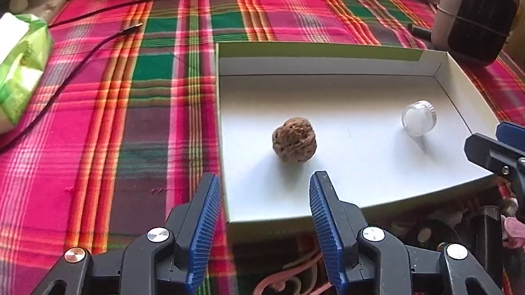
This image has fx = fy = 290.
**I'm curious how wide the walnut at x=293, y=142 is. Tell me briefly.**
I'd estimate 3 cm.

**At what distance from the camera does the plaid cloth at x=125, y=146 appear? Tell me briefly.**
19 cm, roughly.

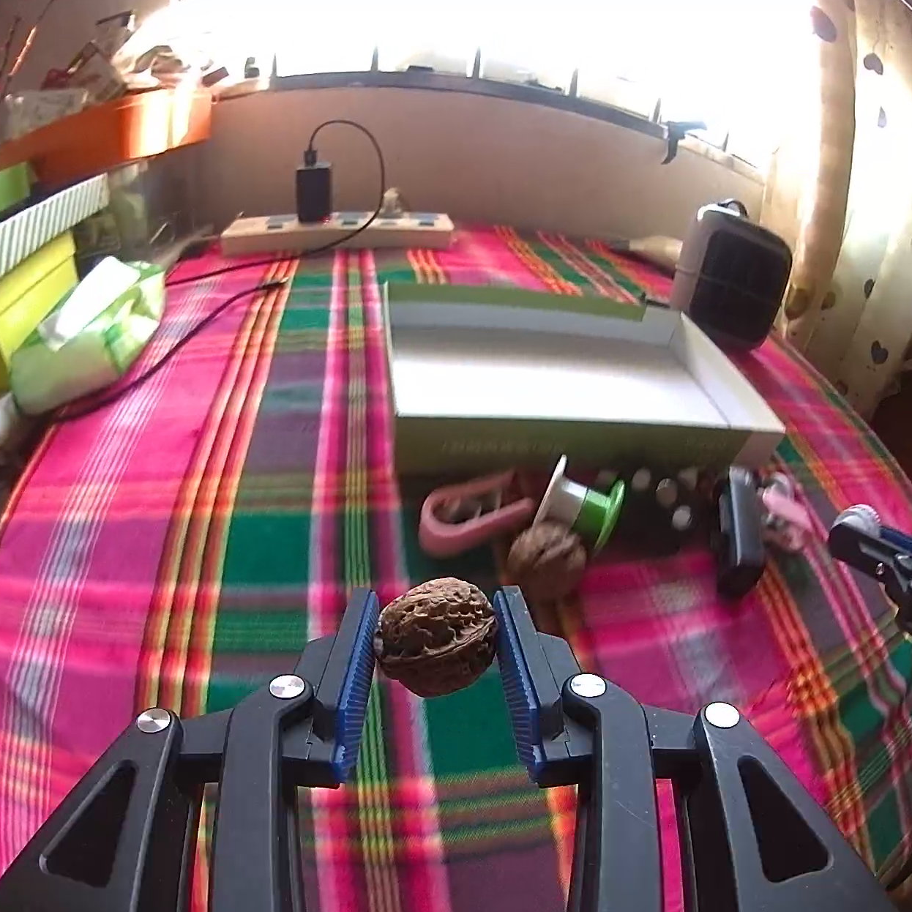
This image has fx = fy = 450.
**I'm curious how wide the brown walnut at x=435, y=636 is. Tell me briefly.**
I'd estimate 3 cm.

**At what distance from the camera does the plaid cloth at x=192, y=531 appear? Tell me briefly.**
18 cm, roughly.

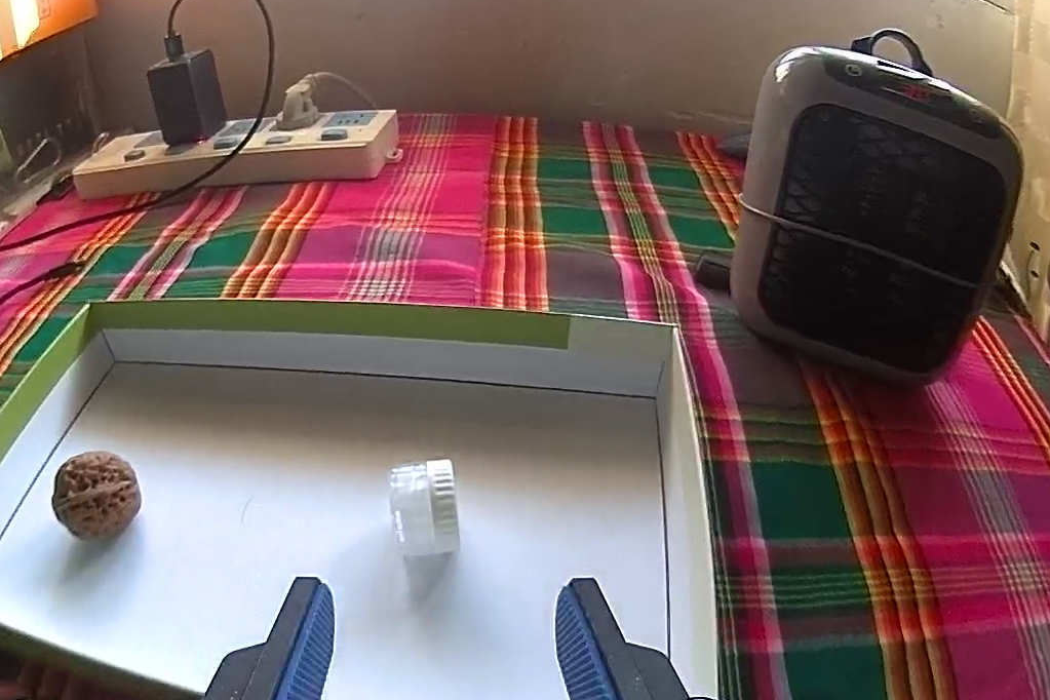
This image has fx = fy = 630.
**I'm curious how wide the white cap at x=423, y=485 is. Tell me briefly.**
I'd estimate 2 cm.

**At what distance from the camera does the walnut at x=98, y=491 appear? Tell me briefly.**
19 cm, roughly.

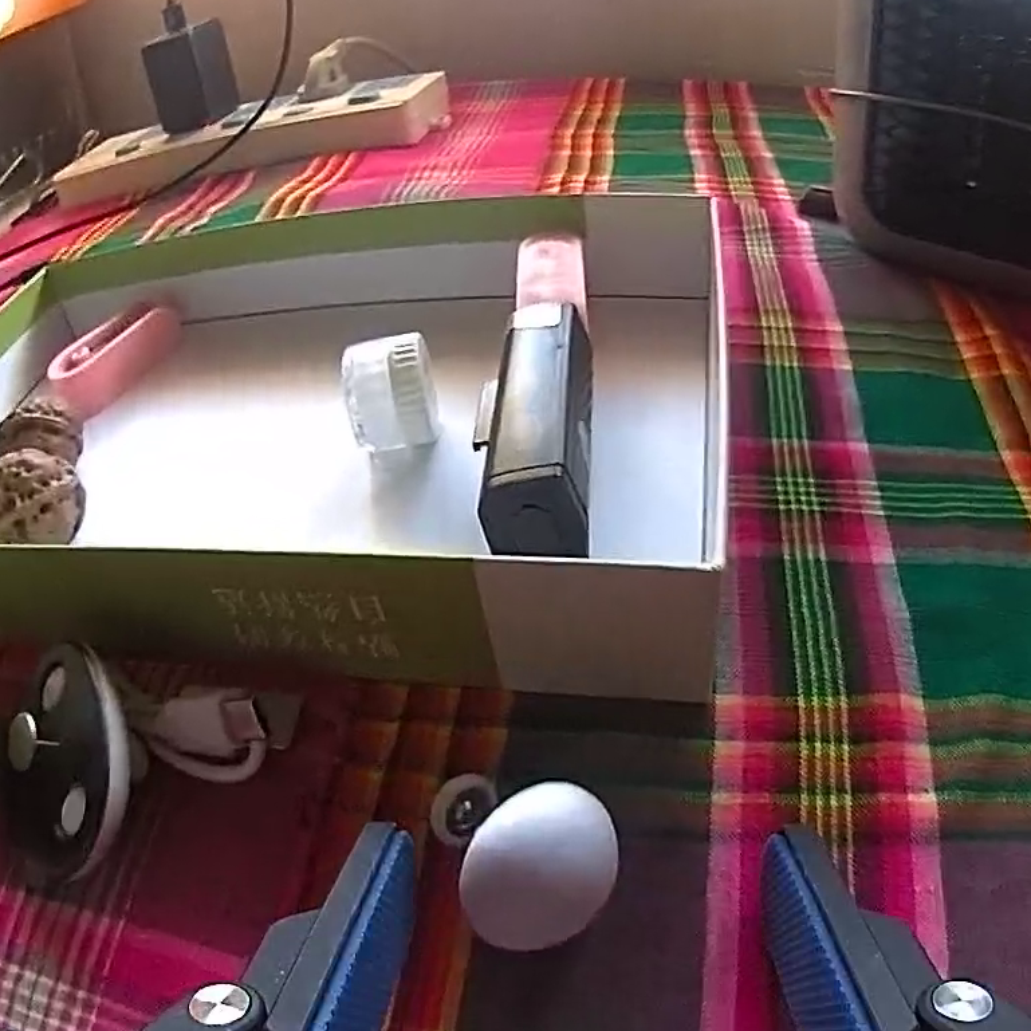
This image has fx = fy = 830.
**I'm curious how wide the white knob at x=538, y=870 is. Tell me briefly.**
I'd estimate 2 cm.

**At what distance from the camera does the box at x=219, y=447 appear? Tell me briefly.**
21 cm, roughly.

